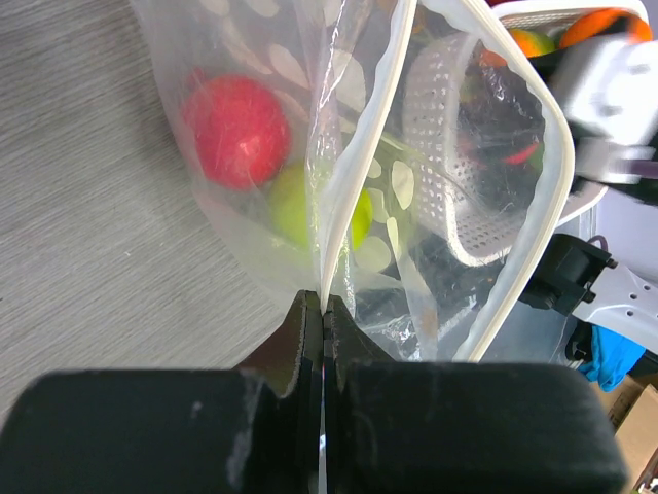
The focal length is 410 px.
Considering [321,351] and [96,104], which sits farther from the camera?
[96,104]

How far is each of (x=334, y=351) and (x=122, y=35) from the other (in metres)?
0.268

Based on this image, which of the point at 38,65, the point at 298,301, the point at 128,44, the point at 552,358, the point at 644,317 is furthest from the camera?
the point at 552,358

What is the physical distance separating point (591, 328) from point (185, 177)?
86.3cm

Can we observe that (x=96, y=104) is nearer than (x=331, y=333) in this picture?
No

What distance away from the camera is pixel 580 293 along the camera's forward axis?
0.435 meters

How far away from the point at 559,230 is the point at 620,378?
0.407 meters

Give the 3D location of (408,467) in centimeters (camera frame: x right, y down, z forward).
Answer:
(0.6, 1.6, 2.9)

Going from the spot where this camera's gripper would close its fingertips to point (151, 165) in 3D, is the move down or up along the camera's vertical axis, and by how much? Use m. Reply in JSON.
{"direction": "up", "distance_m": 0.079}

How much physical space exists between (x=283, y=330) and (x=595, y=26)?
1.555ft

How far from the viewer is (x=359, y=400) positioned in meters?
0.034

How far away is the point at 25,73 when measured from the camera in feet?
0.773

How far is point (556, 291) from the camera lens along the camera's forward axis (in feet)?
1.485

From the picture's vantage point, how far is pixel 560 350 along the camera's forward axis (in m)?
0.859

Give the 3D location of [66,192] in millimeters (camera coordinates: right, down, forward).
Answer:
(-175, -37, 265)

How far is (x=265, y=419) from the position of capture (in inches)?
1.63

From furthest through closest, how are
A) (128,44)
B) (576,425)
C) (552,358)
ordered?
(552,358)
(128,44)
(576,425)

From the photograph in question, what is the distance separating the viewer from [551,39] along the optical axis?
416 millimetres

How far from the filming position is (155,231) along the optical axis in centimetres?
30.6

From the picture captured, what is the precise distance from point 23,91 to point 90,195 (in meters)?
0.070

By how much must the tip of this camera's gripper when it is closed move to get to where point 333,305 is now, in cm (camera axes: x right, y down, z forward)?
(0.4, -0.1, -2.4)

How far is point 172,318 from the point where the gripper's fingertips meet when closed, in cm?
23.0

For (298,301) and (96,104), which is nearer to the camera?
(298,301)

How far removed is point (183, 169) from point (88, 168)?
0.205 ft

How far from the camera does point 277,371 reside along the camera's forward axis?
0.253 feet

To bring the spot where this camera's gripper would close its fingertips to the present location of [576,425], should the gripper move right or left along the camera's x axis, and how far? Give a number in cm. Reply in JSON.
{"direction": "right", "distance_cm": 2.3}

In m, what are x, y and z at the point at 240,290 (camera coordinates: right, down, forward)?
(-0.081, 0.037, 0.364)
